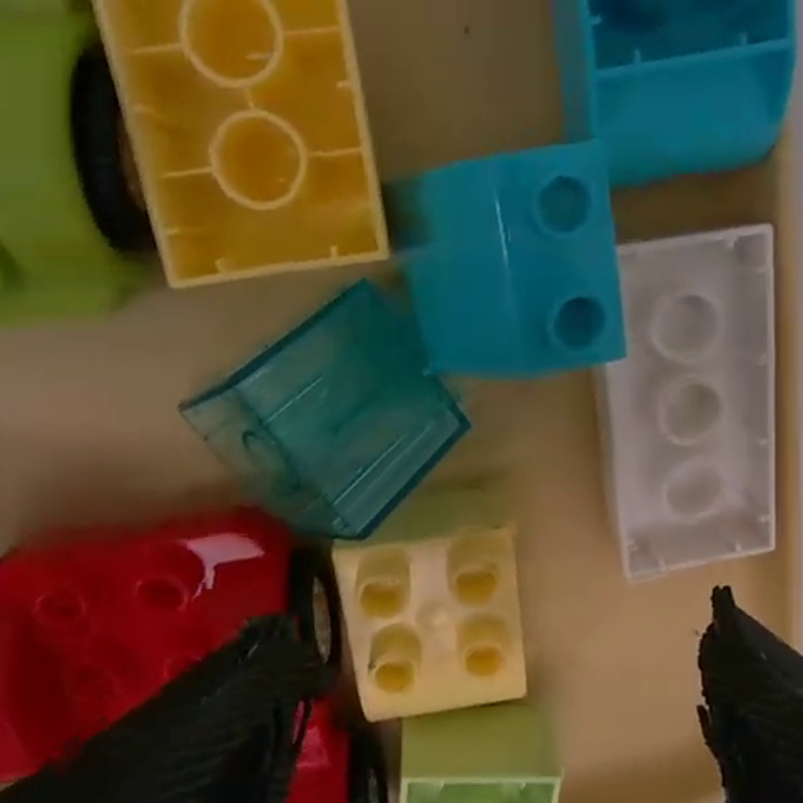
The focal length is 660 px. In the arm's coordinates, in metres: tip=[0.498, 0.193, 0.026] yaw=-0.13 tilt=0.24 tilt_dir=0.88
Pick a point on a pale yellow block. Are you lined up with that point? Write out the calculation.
Pale yellow block: at (432, 584)
Where the gripper would land: (479, 560)
Error right in the image ≈ -0.009 m
Error up in the image ≈ -0.004 m
Image right, in the arm's axes = (cos(yaw), sin(yaw)) = (cos(-0.13), sin(-0.13)) = (0.992, -0.130)
Image up, in the arm's axes = (-sin(yaw), cos(yaw)) = (0.130, 0.992)
Move = error right × image right + error up × image up = -0.009 × (0.992, -0.130) + (-0.004) × (0.130, 0.992) = (-0.009, -0.003) m
Target = tip + move = (0.498, 0.193) + (-0.009, -0.003) = (0.489, 0.190) m
Length of the move = √((-0.009)² + (-0.003)²) = 0.009 m
Lined up (within 0.02 m)? 0.009 < 0.02, so yes
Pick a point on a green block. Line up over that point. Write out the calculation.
Green block: at (487, 753)
Where the gripper would land: (479, 560)
Error right in the image ≈ 0.002 m
Error up in the image ≈ -0.045 m
Image right, in the arm's axes = (cos(yaw), sin(yaw)) = (cos(-0.13), sin(-0.13)) = (0.992, -0.130)
Image up, in the arm's axes = (-sin(yaw), cos(yaw)) = (0.130, 0.992)
Move = error right × image right + error up × image up = 0.002 × (0.992, -0.130) + (-0.045) × (0.130, 0.992) = (-0.004, -0.045) m
Target = tip + move = (0.498, 0.193) + (-0.004, -0.045) = (0.494, 0.148) m
Length of the move = √((-0.004)² + (-0.045)²) = 0.045 m
Lined up before the move (within 0.02 m)? 0.045 ≥ 0.02, so no
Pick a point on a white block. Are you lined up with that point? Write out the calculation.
White block: at (688, 405)
Where the gripper would land: (479, 560)
Error right in the image ≈ 0.040 m
Error up in the image ≈ 0.027 m
Image right, in the arm's axes = (cos(yaw), sin(yaw)) = (cos(-0.13), sin(-0.13)) = (0.992, -0.130)
Image up, in the arm's axes = (-sin(yaw), cos(yaw)) = (0.130, 0.992)
Move = error right × image right + error up × image up = 0.040 × (0.992, -0.130) + 0.027 × (0.130, 0.992) = (0.043, 0.022) m
Target = tip + move = (0.498, 0.193) + (0.043, 0.022) = (0.541, 0.215) m
Length of the move = √(0.043² + 0.022²) = 0.048 m
Lined up (within 0.02 m)? 0.048 ≥ 0.02, so no
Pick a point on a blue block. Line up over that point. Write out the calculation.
Blue block: at (335, 419)
Where the gripper would land: (479, 560)
Error right in the image ≈ -0.023 m
Error up in the image ≈ 0.030 m
Image right, in the arm's axes = (cos(yaw), sin(yaw)) = (cos(-0.13), sin(-0.13)) = (0.992, -0.130)
Image up, in the arm's axes = (-sin(yaw), cos(yaw)) = (0.130, 0.992)
Move = error right × image right + error up × image up = -0.023 × (0.992, -0.130) + 0.030 × (0.130, 0.992) = (-0.019, 0.033) m
Target = tip + move = (0.498, 0.193) + (-0.019, 0.033) = (0.479, 0.226) m
Length of the move = √((-0.019)² + 0.033²) = 0.038 m
Lined up before the move (within 0.02 m)? 0.038 ≥ 0.02, so no
